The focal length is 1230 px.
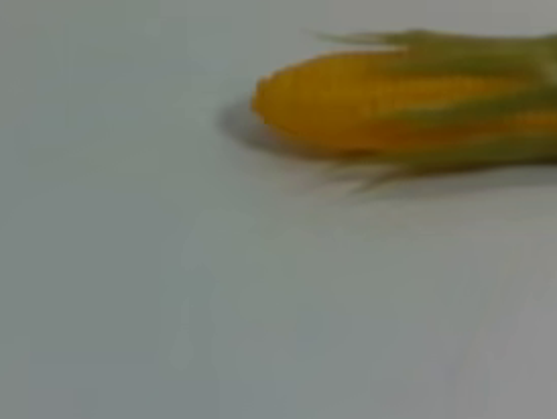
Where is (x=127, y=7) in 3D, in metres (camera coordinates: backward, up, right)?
(-0.509, 0.084, -0.063)

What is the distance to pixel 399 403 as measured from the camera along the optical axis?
15.34 inches

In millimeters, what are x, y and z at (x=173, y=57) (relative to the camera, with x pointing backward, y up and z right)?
(-490, 60, -42)

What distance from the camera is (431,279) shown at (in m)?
0.422

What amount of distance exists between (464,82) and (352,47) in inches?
2.95

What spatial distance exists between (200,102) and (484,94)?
0.353 feet

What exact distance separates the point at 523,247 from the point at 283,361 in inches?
3.79

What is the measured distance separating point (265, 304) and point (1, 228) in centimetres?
9.7

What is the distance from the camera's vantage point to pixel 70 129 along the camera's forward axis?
1.515 feet

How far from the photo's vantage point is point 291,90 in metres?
0.439

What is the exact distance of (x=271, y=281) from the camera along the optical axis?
41.8cm

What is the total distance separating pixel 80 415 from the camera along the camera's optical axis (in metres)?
0.380

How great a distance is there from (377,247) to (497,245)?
0.134 ft

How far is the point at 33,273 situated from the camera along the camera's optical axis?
416 mm

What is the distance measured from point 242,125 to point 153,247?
0.068m

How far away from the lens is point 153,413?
38.2 cm

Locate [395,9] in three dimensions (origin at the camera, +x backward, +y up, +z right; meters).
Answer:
(-0.514, 0.082, 0.047)

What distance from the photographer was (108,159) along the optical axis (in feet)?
1.484
